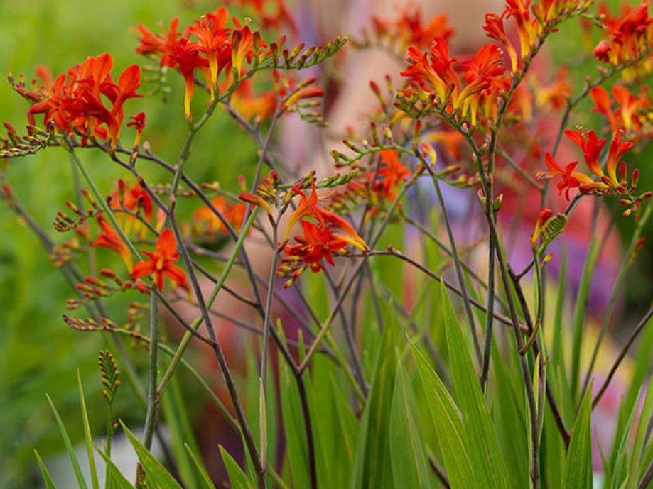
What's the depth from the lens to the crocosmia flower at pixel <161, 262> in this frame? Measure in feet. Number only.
4.0
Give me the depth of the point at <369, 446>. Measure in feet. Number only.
4.6
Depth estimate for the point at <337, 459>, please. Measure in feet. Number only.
4.9
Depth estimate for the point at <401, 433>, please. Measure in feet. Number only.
4.4
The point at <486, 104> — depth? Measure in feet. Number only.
4.0
